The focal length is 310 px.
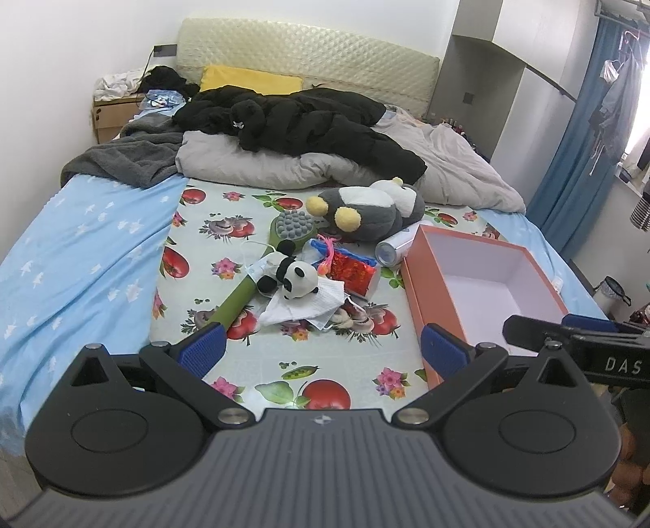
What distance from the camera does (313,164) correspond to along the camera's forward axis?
2.698 feet

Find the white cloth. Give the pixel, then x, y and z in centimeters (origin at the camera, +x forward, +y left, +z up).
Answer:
[303, 303], at (49.4, 3.5, -7.7)

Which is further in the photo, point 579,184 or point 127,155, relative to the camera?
point 579,184

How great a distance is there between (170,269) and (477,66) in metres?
2.50

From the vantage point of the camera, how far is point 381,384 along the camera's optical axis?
0.43m

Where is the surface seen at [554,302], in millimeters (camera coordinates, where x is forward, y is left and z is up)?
(501, -485, -98)

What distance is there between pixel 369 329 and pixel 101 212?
0.68m

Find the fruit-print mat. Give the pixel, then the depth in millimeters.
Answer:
(228, 236), 637 millimeters

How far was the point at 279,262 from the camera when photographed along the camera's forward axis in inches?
20.52

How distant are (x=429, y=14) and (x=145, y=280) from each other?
7.820 feet

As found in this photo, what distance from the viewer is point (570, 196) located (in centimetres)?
182.5

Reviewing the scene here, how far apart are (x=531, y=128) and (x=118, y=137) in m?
2.56

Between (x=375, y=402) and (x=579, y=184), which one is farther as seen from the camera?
(x=579, y=184)

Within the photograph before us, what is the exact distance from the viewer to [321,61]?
1736 millimetres

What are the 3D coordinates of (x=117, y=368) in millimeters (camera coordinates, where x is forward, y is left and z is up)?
(68, 59, -32)

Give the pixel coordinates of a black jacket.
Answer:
[301, 122]

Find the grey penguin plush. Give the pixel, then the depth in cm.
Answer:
[366, 211], 63.1 cm

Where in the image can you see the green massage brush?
(279,235)

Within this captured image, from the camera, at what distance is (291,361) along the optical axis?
0.44 metres

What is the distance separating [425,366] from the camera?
0.46 meters

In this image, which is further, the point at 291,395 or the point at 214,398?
the point at 291,395

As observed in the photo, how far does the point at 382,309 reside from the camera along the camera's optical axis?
0.56 meters
